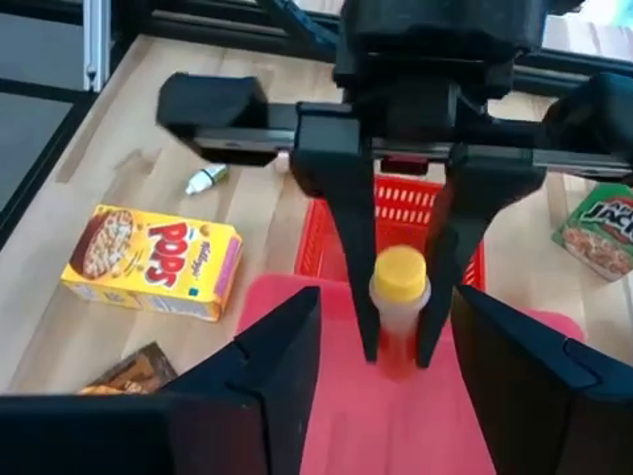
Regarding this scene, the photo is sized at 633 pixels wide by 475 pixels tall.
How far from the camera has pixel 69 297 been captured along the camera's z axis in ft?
1.274

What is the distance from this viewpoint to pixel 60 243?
41.5 cm

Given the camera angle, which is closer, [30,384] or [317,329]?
[317,329]

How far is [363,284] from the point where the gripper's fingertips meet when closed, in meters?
0.045

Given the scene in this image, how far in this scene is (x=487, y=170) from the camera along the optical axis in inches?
5.48

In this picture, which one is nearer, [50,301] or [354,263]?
[354,263]

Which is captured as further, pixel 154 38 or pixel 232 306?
pixel 154 38

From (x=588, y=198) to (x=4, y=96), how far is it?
6.186 feet

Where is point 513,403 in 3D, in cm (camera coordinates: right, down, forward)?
(3.5, 2.9, 7.3)

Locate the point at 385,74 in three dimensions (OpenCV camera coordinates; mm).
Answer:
(24, -55, 143)

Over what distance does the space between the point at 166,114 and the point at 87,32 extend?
18.05 inches

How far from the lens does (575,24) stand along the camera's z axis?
1.912 ft

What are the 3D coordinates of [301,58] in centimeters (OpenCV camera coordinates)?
(-1.9, -23.0, 55.3)

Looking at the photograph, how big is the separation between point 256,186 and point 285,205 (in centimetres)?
3.8

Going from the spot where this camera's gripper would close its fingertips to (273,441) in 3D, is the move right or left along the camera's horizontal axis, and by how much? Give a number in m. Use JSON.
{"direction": "left", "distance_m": 0.027}

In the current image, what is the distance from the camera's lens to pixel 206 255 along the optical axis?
1.191 ft

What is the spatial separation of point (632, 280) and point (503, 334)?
1.390 ft

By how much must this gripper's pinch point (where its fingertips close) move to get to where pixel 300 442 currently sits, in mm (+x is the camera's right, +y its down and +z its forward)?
(-23, 23, -23)

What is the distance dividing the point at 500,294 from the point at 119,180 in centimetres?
39.3

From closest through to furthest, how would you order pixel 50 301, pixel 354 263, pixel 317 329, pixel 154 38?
pixel 317 329 → pixel 354 263 → pixel 50 301 → pixel 154 38

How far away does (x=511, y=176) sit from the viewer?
0.137m

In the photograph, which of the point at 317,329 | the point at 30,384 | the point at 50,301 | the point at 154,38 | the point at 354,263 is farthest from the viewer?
the point at 154,38

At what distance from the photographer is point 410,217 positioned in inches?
16.30

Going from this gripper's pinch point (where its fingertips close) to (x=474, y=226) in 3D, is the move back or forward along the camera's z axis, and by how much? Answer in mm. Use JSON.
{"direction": "forward", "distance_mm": 40}

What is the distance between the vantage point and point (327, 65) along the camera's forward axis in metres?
0.547

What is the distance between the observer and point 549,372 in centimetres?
6.1

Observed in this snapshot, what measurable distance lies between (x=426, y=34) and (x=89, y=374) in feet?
1.186
